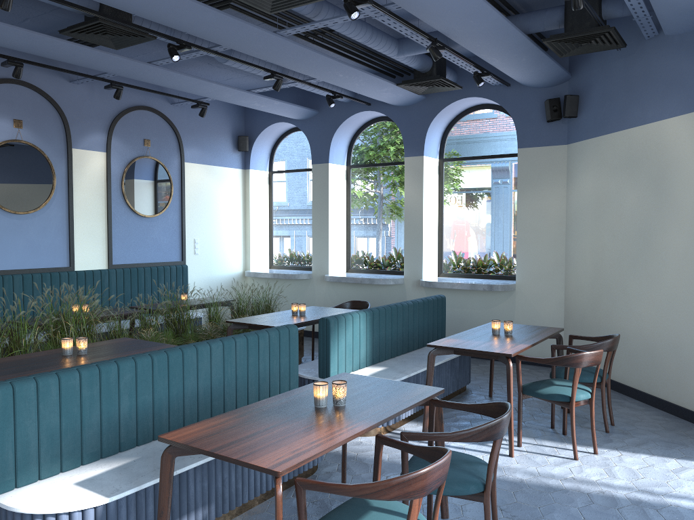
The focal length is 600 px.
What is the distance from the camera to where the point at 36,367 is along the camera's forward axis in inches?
154

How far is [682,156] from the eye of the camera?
209 inches

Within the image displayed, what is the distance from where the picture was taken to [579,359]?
4.28 metres

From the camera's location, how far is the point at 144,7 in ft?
15.3

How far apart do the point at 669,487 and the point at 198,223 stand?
7187 mm

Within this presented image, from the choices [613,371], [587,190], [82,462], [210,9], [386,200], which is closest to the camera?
[82,462]

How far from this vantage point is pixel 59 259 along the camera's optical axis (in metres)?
7.39

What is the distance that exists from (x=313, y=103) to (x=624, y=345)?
558 cm

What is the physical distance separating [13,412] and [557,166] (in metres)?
6.26

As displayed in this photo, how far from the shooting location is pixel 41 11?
20.2ft

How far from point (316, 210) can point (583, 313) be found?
13.7 feet

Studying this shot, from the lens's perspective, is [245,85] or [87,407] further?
[245,85]

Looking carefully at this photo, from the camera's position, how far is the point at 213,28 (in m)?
5.15

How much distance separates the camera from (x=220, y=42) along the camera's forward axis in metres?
5.56

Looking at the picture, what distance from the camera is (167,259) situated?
28.7 ft

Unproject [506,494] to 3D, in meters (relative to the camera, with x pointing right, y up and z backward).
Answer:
(1.00, -1.47, -3.77)

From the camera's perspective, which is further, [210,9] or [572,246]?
[572,246]

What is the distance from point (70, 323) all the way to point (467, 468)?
3.80m

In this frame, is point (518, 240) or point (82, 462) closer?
point (82, 462)

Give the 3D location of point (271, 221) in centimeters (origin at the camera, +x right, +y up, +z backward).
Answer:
(-130, 67, -1037)

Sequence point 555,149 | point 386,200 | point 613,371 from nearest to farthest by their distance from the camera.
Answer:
point 613,371 → point 555,149 → point 386,200

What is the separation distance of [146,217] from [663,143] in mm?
6402

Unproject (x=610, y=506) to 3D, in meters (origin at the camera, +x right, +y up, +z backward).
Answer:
(1.58, -1.48, -3.60)
